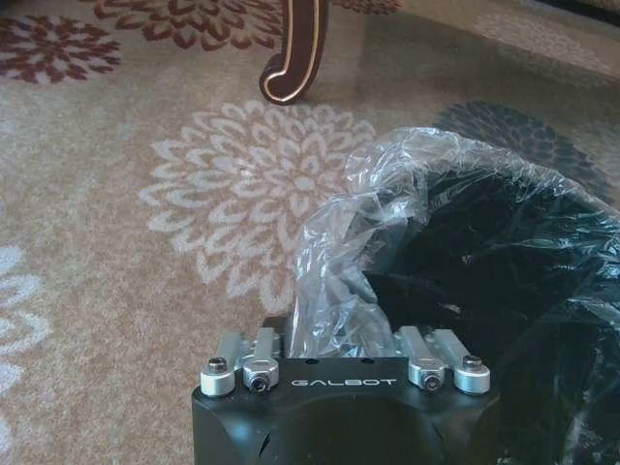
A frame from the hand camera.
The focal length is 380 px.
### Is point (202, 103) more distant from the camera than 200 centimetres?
No.

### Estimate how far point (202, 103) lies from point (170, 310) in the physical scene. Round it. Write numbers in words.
Thirty-eight centimetres.

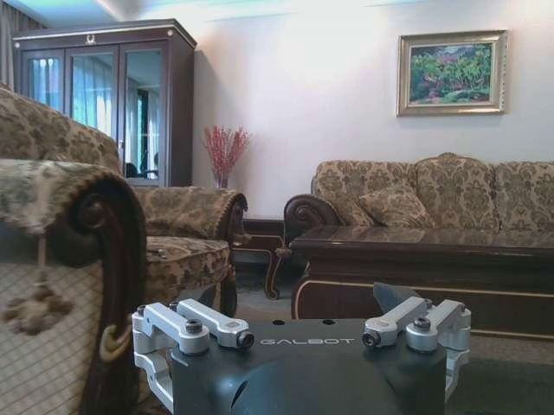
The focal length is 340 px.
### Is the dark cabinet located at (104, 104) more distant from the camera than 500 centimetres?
No.

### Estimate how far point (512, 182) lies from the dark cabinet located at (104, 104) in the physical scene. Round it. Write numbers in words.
Three hundred sixteen centimetres.

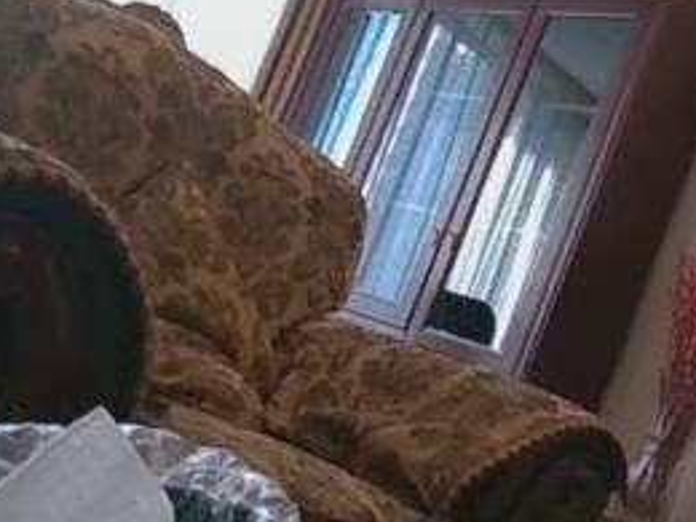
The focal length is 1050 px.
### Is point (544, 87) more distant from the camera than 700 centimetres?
No.

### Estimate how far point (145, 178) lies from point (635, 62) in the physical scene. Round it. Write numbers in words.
One hundred seventy-one centimetres.

